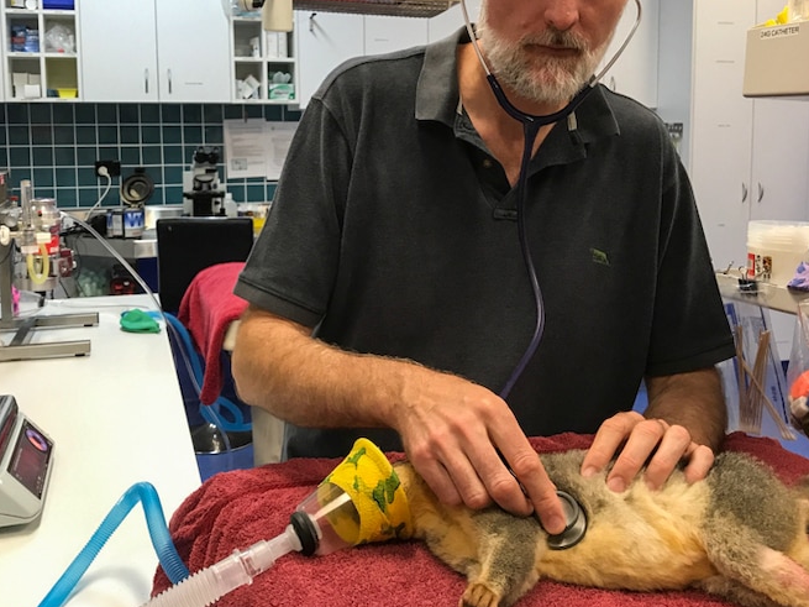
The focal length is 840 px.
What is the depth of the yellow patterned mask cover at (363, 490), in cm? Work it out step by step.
Edges: (354, 442), (399, 536)
Physical size ~ 9.7 cm
Apparent size = sqrt((399 - 354)**2 + (536 - 442)**2) = 104 px
Depth = focal length * physical size / apparent size = 840 * 9.7 / 104 = 78.3 cm
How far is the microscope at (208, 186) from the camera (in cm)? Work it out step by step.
Edges: (208, 146), (208, 217)
Physical size ~ 35.0 cm
Apparent size = 217 - 146 = 71 px
Depth = focal length * physical size / apparent size = 840 * 35.0 / 71 = 414.1 cm
